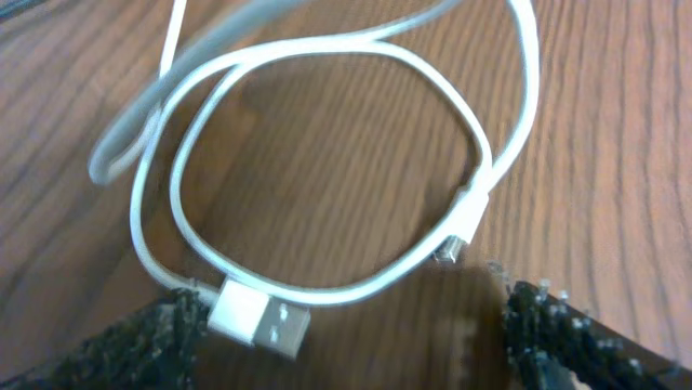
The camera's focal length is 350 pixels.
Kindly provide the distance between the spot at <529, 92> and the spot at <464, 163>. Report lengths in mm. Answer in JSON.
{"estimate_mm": 41}

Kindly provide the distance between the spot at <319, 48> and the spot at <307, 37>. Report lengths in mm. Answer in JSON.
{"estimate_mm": 9}

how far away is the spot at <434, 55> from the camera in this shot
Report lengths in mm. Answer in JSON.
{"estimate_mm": 137}

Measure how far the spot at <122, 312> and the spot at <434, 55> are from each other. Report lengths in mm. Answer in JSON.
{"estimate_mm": 137}

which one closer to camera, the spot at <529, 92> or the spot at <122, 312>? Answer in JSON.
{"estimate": "spot at <122, 312>"}

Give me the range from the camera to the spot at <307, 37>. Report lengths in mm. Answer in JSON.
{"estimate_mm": 142}

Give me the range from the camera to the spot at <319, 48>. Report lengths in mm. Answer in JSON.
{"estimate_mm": 139}

